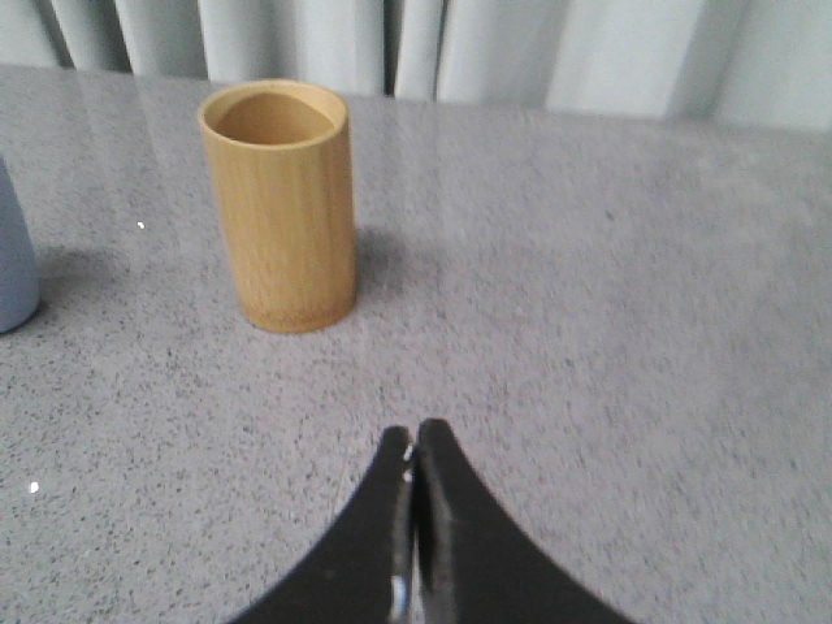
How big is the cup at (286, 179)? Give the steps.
Real size ~ 14.9 cm
Endpoints: (266, 81), (318, 328)
Apparent size = sqrt((318 - 266)**2 + (328 - 81)**2) = 252 px
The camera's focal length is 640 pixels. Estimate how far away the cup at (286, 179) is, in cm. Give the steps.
Depth = focal length * real size / apparent size = 640 * 14.9 / 252 = 37.8 cm
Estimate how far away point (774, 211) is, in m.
0.536
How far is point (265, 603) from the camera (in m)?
0.065
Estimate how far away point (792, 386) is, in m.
0.386
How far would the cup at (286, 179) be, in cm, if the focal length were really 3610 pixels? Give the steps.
Depth = focal length * real size / apparent size = 3610 * 14.9 / 252 = 213.4 cm
